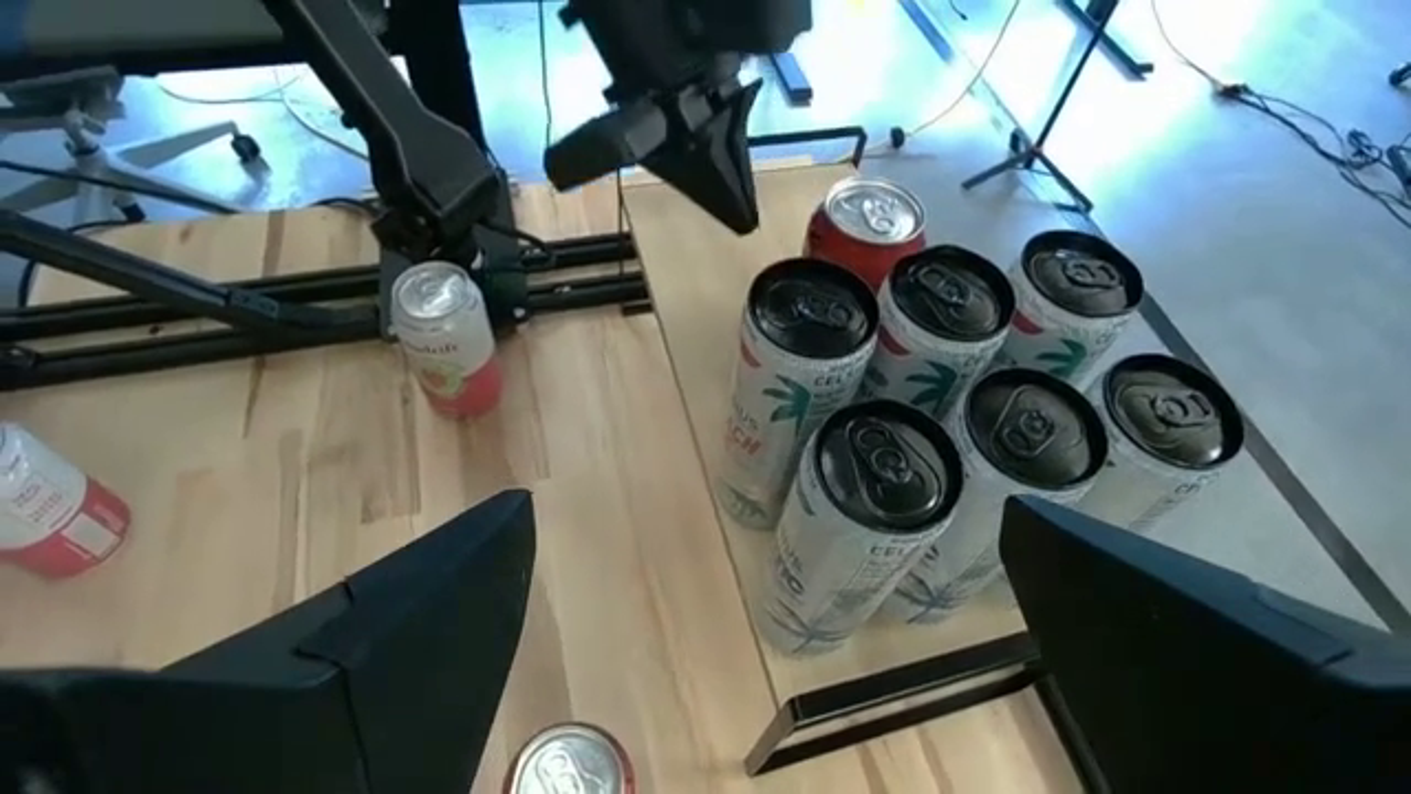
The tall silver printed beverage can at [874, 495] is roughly 0.05 metres across.
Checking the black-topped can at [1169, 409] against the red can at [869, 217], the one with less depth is the black-topped can.
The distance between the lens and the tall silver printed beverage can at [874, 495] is 0.24 metres.
